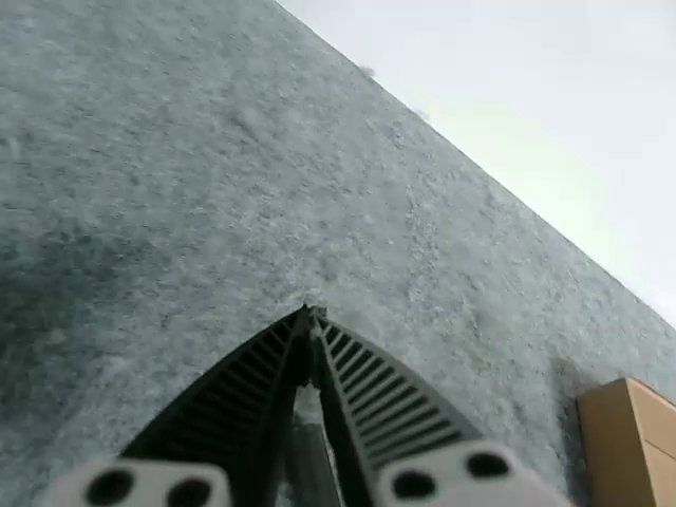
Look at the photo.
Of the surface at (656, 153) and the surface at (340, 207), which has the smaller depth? surface at (340, 207)
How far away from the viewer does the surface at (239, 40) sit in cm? 33.7
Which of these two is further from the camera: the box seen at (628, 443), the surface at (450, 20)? surface at (450, 20)
